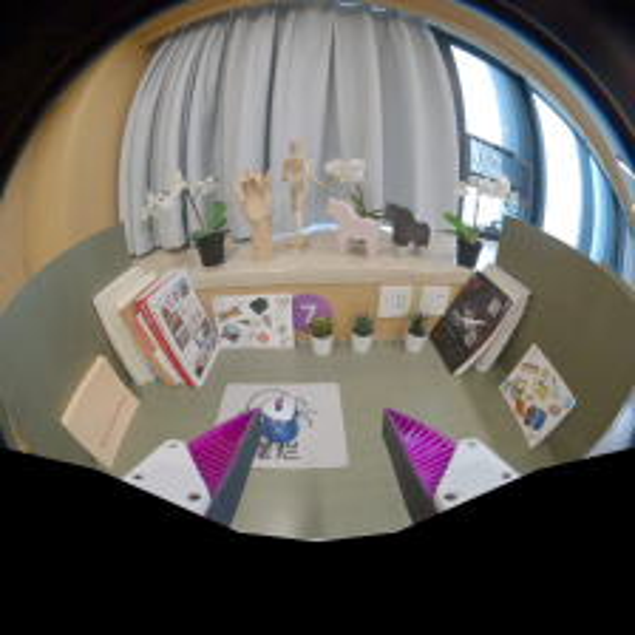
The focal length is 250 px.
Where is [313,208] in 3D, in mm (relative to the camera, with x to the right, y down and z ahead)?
(-18, -409, 876)

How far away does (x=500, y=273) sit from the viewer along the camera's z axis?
516 mm

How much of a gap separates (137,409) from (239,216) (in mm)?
693

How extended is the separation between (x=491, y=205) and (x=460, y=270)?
0.803 m

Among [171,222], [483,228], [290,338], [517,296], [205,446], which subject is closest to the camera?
[205,446]

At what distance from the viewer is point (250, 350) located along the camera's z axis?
0.651 m

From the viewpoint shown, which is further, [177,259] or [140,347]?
[177,259]

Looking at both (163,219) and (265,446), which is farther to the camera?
(163,219)

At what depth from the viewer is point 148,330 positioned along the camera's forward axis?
17.31 inches

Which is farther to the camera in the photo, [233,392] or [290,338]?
[290,338]

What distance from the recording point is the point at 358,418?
465 millimetres

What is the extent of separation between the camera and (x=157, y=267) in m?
0.660

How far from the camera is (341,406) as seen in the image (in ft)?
1.612

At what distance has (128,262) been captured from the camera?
51.5 centimetres

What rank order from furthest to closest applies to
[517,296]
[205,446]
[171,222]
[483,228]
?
[483,228] > [171,222] > [517,296] > [205,446]

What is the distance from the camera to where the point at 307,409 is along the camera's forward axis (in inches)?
19.08

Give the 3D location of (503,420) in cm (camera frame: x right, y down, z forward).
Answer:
(42.2, 23.8, 40.4)

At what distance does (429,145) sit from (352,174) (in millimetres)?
454

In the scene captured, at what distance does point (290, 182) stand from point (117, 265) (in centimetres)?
52.5

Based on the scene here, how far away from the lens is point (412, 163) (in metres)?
0.741

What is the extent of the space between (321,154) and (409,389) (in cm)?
83.2

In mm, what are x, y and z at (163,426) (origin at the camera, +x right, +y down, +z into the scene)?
(-335, 238, 418)

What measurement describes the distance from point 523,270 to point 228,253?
2.713ft
